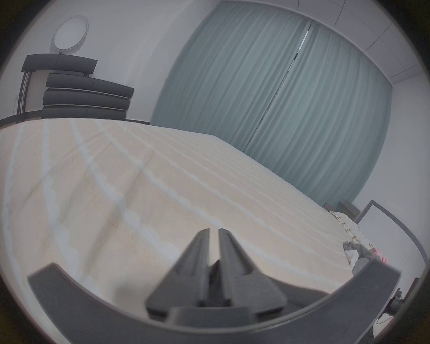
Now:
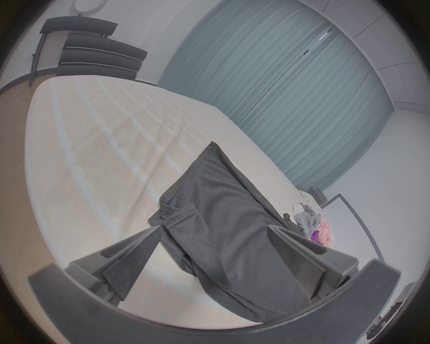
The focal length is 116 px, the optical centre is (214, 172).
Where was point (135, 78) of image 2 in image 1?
[125, 118]
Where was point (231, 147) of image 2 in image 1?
[255, 206]
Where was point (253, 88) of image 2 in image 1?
[252, 106]
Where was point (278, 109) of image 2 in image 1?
[285, 123]
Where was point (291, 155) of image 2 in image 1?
[312, 172]
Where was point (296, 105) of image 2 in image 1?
[304, 114]
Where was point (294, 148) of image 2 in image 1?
[313, 163]
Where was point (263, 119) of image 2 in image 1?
[271, 139]
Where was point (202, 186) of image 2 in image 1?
out of view
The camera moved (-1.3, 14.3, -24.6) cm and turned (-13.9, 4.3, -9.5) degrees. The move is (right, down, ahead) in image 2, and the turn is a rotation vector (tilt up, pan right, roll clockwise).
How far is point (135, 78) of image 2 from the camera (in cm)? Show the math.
Same point in image 1: (125, 118)
Lens distortion: too large to triangulate
Depth ≈ 130.0 cm
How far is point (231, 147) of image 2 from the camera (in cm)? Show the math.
Same point in image 1: (255, 206)
Lens distortion: small
Without the rotation = (255, 206) rotated by (13.9, -4.3, 9.5) degrees = (240, 182)
Shift in y = 182 - 147 = 35 px
Pixels from centre = 182 - 172 = 10 px
Depth = (focal length * move down - pixels from centre * move ahead) / shift = (116 * 14.3 - 10 * (-24.6)) / 35 = (1658.8 - (-246)) / 35 = 1904.8 / 35 = 54.4 cm
